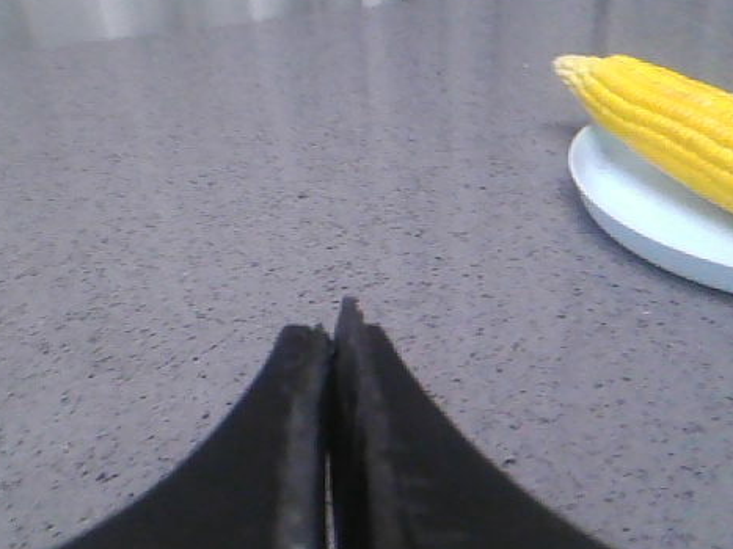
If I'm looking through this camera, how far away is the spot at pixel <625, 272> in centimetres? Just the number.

35

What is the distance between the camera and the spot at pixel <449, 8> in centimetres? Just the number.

69

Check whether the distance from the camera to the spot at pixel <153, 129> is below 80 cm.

Yes

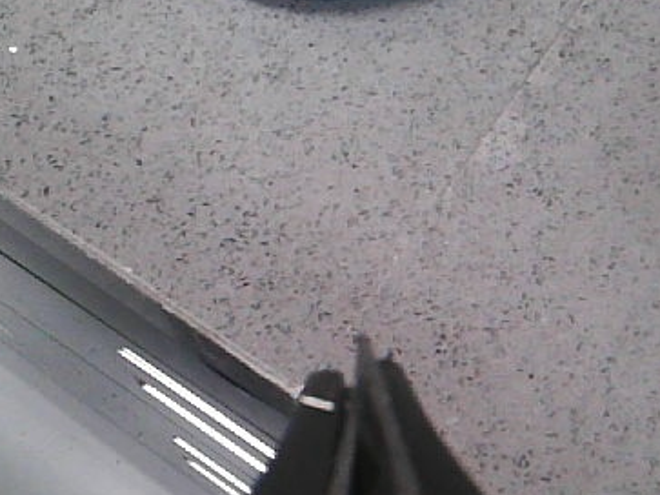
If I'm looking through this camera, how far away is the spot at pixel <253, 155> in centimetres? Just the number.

34

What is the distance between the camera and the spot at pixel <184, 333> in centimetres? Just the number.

33

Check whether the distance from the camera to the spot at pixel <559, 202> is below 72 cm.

Yes

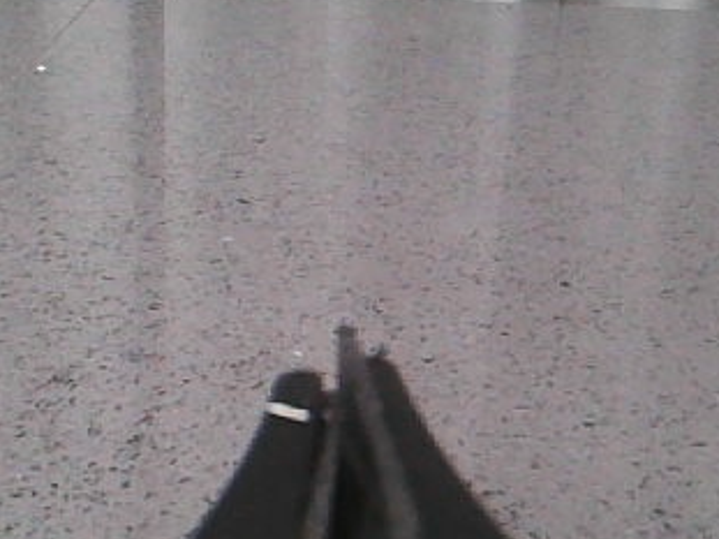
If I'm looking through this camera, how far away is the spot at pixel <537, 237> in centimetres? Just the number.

42

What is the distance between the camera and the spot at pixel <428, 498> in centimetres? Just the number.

9

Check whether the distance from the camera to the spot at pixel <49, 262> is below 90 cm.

Yes

